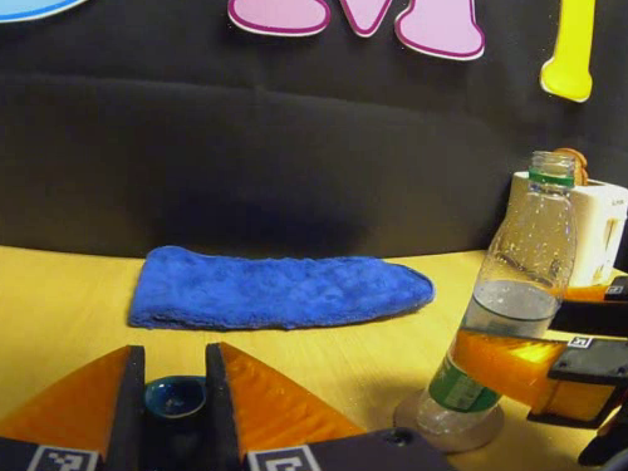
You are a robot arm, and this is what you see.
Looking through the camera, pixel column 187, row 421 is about 0.114 m away.
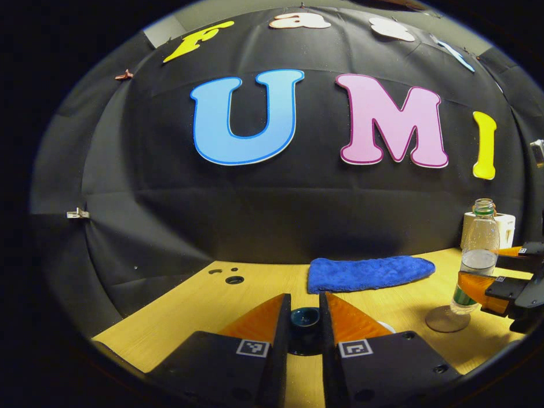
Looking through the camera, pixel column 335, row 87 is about 0.381 m away.
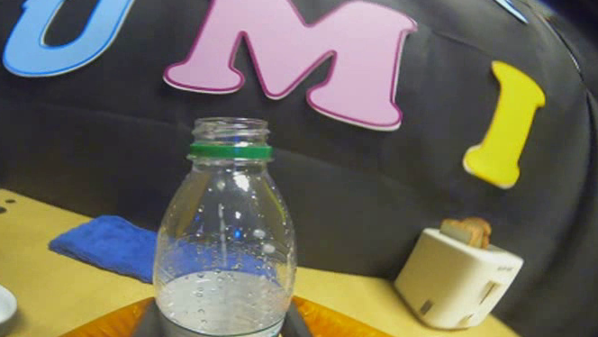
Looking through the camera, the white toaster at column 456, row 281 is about 0.442 m away.
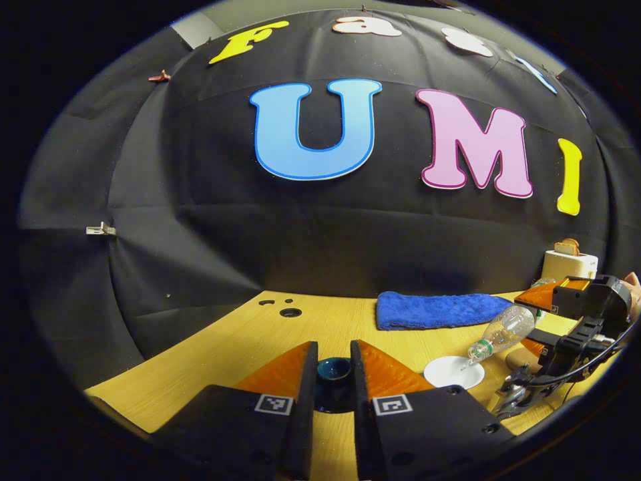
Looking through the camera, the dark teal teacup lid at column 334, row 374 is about 0.108 m away.
